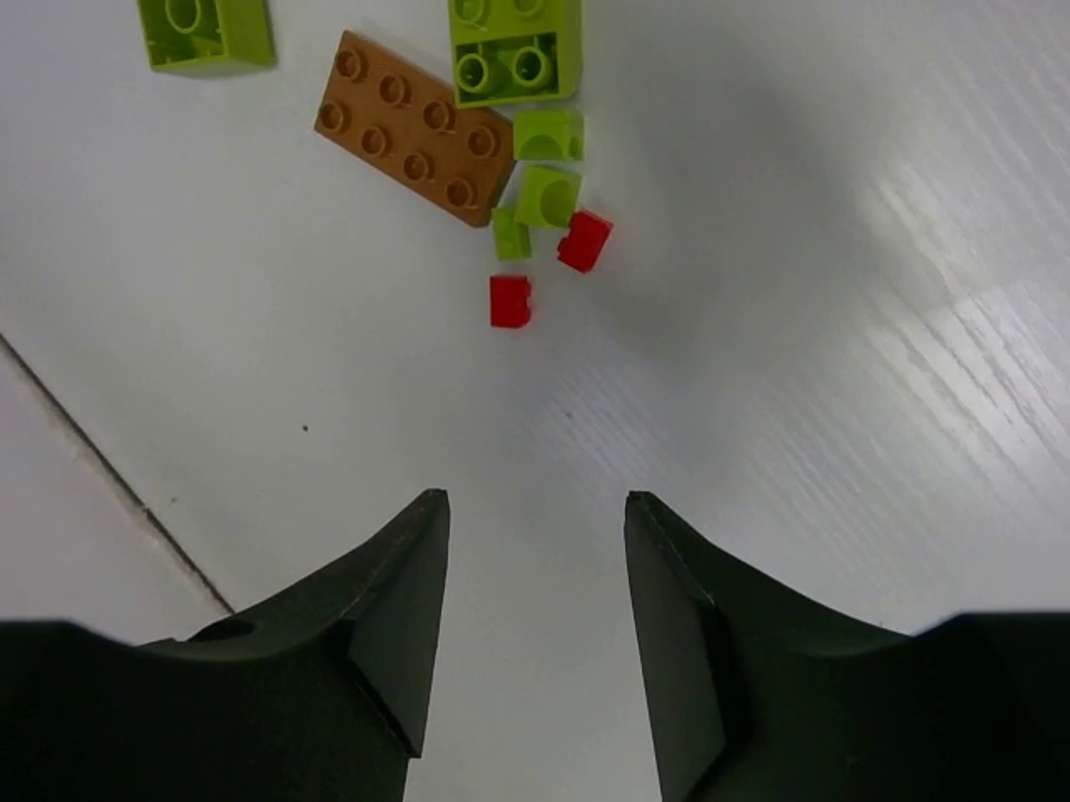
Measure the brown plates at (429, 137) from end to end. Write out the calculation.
Real span ≈ 6.4 cm
Endpoints: (330, 77), (507, 184)
Span in pixels = √((507 − 330)² + (184 − 77)²) = 207 px
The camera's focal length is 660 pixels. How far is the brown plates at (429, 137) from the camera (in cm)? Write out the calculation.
Distance from the camera = focal length × real span / span in pixels = 660 × 6.4 / 207 = 20.4 cm
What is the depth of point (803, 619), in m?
0.076
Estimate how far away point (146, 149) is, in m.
0.241
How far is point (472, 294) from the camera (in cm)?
21.6
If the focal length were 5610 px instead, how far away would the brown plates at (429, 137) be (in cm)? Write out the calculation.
Distance from the camera = focal length × real span / span in pixels = 5610 × 6.4 / 207 = 173.4 cm
